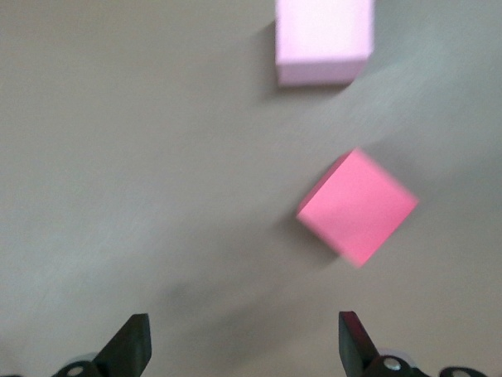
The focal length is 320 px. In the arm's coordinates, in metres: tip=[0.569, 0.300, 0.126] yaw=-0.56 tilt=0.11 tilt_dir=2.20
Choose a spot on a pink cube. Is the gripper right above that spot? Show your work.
Pink cube: at (325, 36)
Going straight down, the gripper lands at: (269, 255)
Error right in the image ≈ 0.045 m
Error up in the image ≈ 0.165 m
Image right, in the arm's axes = (cos(yaw), sin(yaw)) = (cos(-0.56), sin(-0.56)) = (0.847, -0.531)
Image up, in the arm's axes = (-sin(yaw), cos(yaw)) = (0.531, 0.847)
Move = error right × image right + error up × image up = 0.045 × (0.847, -0.531) + 0.165 × (0.531, 0.847) = (0.126, 0.116) m
New position = tip + move = (0.569, 0.300) + (0.126, 0.116) = (0.695, 0.416) m
Length of the move = √(0.126² + 0.116²) = 0.171 m
Lined up (within 0.02 m)? 0.171 ≥ 0.02, so no
